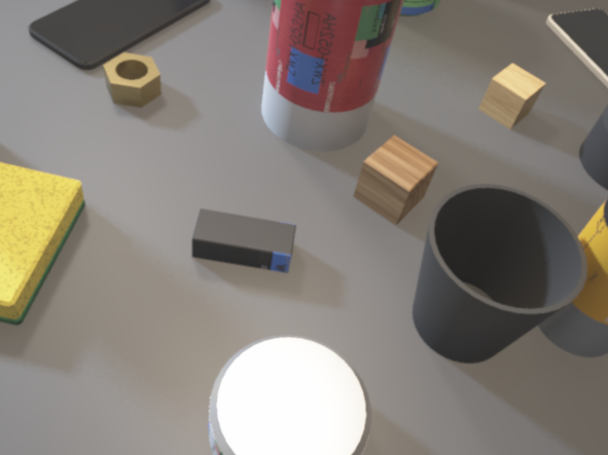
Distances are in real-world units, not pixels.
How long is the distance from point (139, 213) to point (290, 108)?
13.4 cm

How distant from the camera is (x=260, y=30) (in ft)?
1.926

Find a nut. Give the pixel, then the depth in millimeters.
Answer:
[133,70], 515 millimeters

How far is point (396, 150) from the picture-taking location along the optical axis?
17.94 inches

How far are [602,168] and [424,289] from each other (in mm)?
229

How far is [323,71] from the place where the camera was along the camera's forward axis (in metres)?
0.440

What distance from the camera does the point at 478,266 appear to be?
0.423 meters

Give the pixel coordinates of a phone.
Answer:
[114,21]

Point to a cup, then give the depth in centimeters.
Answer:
[498, 266], 41.6 centimeters

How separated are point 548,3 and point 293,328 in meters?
0.491

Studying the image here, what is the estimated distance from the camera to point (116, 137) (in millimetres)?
480

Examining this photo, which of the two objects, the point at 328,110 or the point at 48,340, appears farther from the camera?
the point at 328,110

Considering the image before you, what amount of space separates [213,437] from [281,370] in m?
0.049

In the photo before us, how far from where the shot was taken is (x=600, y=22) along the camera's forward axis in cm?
65.9

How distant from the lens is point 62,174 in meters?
0.451

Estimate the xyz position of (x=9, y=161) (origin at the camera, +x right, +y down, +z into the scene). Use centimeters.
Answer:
(-20.7, -4.6, 45.2)

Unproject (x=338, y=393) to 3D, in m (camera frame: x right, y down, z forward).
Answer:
(0.018, 0.088, 0.339)

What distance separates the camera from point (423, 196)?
480 mm

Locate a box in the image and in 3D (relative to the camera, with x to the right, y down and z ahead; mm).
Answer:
(243, 240), at (-39, 9, 411)
